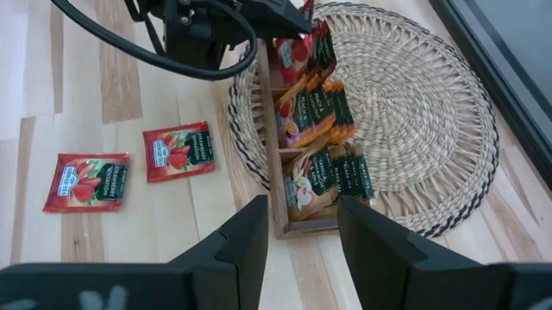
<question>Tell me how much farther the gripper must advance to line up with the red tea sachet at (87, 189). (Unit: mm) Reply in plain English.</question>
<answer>Only counting the approach direction, the red tea sachet at (87, 189) is forward of the fingertip plane by 170 mm.</answer>
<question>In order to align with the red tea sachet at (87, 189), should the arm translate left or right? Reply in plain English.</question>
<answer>The lateral correction needed for the red tea sachet at (87, 189) is to the left.</answer>
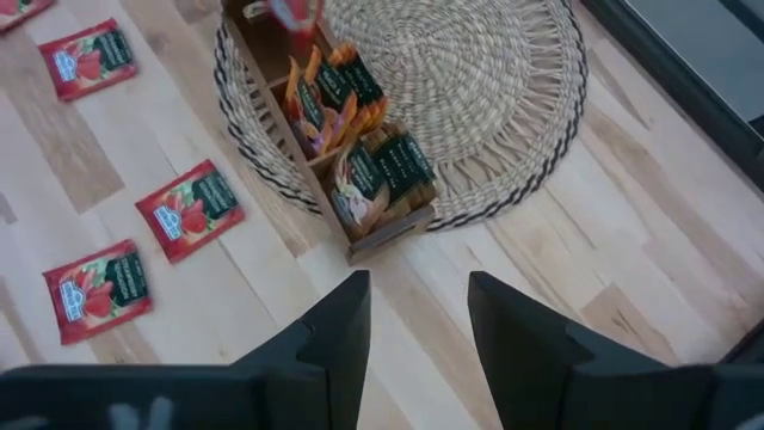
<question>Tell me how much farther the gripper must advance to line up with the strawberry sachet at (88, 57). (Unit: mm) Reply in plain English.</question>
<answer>Only counting the approach direction, the strawberry sachet at (88, 57) is forward of the fingertip plane by 304 mm.</answer>
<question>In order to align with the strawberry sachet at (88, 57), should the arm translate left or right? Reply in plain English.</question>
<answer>The lateral correction needed for the strawberry sachet at (88, 57) is to the left.</answer>
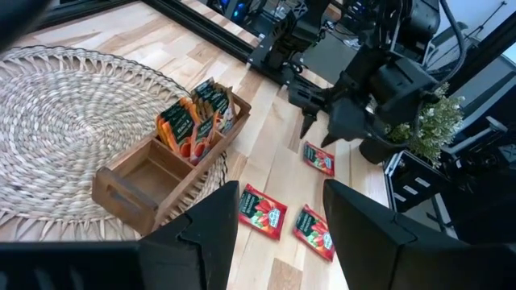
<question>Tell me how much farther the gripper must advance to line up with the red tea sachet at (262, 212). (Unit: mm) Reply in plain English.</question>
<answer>Only counting the approach direction, the red tea sachet at (262, 212) is forward of the fingertip plane by 237 mm.</answer>
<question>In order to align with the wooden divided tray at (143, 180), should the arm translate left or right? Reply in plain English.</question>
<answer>The lateral correction needed for the wooden divided tray at (143, 180) is to the left.</answer>
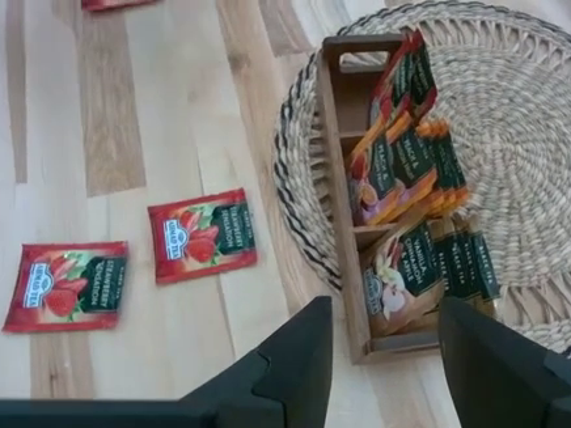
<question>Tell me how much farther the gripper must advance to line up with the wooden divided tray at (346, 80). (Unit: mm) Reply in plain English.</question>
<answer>Only counting the approach direction, the wooden divided tray at (346, 80) is forward of the fingertip plane by 292 mm.</answer>
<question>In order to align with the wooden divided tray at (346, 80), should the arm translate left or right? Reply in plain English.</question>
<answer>The lateral correction needed for the wooden divided tray at (346, 80) is to the left.</answer>
